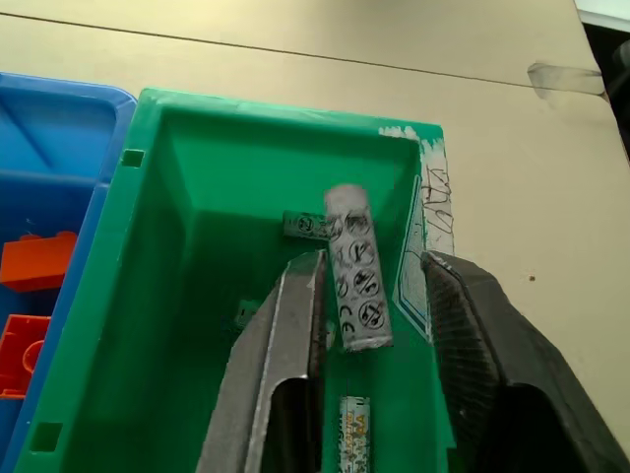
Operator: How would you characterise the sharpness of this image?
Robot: Somewhat soft and slightly blurry.
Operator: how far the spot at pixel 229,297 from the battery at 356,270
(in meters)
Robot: Approximately 0.077 m
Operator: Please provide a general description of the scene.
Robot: A gripper with two dark jaws is positioned over a green bin, with a grey cylindrical battery between the jaws. Other small cylindrical items lie inside the bin. To the left is a blue container holding orange-red pieces, and both containers rest on a light-coloured table.
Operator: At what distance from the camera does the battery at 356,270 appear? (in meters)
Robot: Approximately 0.143 m
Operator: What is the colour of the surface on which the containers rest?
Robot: The surface is a pale beige colour.
